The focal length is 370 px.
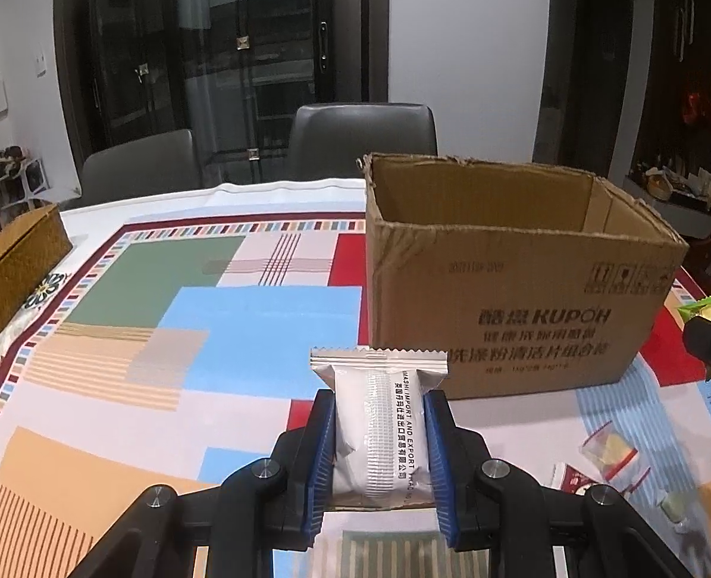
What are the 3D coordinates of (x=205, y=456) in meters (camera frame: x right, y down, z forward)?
(-0.116, 0.125, 0.241)

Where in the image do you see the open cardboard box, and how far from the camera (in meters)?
[515, 272], 0.199 meters

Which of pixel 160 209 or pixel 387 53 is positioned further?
pixel 387 53

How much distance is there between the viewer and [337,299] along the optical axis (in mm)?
388

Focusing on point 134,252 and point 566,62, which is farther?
point 566,62

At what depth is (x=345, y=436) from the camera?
0.10 m

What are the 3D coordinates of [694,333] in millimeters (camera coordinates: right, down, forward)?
(157, 18, 115)

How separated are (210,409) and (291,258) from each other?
23.2 centimetres

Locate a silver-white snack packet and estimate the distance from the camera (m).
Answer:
[378, 433], 0.101 m

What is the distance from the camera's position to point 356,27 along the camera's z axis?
1142 millimetres

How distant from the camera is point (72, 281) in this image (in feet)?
1.50

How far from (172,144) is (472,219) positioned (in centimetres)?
75.8

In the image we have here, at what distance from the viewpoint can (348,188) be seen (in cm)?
64.6

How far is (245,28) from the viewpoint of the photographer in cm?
117.3

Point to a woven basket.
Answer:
(6, 275)

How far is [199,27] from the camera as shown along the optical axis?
116.0cm

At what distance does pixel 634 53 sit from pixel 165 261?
9.666 feet

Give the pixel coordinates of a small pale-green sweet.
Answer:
[673,508]

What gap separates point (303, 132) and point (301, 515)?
37.57 inches

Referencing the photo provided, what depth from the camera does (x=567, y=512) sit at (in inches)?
2.26

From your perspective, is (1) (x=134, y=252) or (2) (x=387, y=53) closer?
(1) (x=134, y=252)
